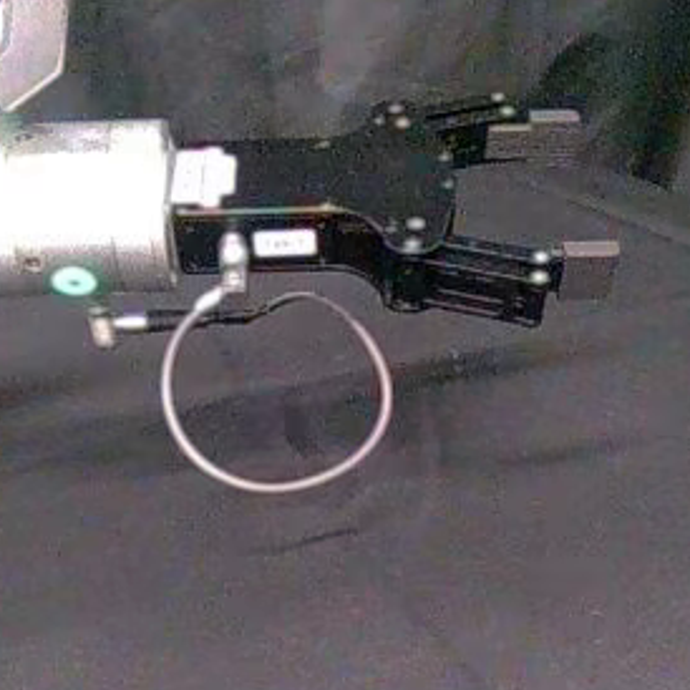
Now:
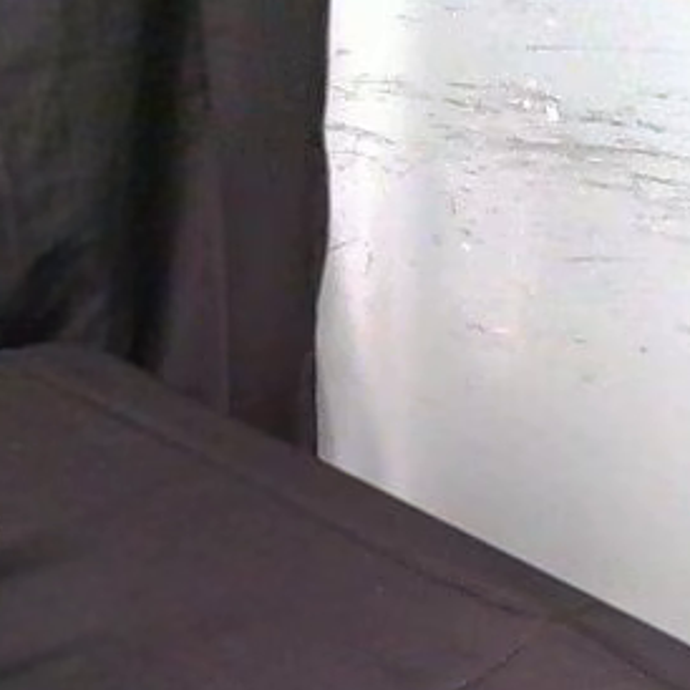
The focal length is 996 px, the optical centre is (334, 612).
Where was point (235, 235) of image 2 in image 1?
out of view
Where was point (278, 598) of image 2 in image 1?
out of view
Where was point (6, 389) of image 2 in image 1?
[507, 196]
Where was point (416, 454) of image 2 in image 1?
out of view
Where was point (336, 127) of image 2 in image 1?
out of view
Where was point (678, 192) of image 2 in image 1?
out of view
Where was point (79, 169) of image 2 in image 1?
out of view
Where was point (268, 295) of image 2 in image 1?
out of view
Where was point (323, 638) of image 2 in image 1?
out of view
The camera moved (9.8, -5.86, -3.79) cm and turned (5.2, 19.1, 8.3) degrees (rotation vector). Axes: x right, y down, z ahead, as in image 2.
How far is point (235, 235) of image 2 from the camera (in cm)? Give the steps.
In image 1: out of view, so can't triangulate
Depth by eye ≈ 84.5 cm
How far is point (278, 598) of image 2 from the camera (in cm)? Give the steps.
In image 1: out of view, so can't triangulate
Depth by eye ≈ 51.8 cm
